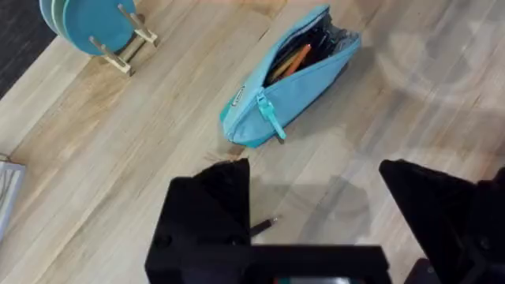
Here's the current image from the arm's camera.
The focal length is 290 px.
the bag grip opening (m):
0.09
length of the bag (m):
0.22
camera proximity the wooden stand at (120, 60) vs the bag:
bag
